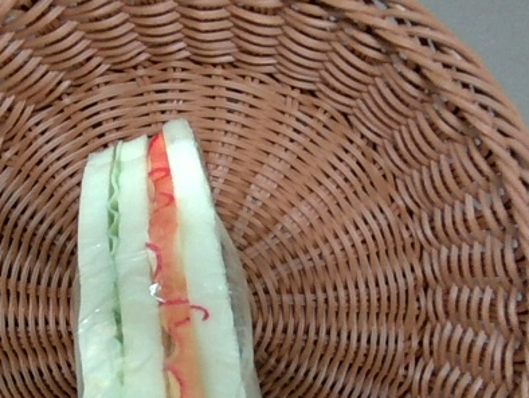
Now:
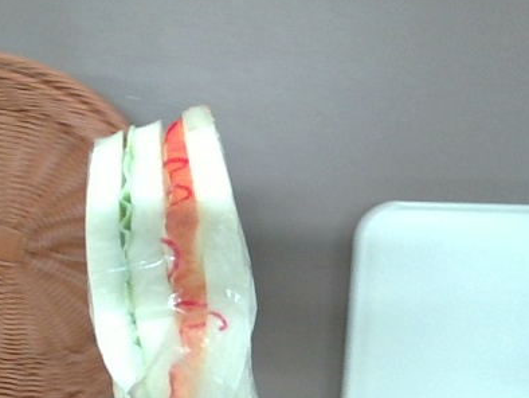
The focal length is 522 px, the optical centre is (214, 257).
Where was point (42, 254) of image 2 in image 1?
hidden
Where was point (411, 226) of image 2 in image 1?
out of view
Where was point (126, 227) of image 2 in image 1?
moved
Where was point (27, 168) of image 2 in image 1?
[273, 194]
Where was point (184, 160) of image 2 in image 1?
moved
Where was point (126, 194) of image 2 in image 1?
moved
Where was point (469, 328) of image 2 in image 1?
out of view
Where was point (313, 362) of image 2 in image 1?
out of view
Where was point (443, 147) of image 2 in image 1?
out of view
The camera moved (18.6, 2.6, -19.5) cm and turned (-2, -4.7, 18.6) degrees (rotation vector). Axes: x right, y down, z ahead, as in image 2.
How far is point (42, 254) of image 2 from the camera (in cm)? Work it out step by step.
In image 1: hidden, so can't triangulate
Estimated depth ≈ 43.9 cm
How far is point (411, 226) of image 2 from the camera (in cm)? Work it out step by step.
In image 1: out of view, so can't triangulate
Estimated depth ≈ 43.5 cm
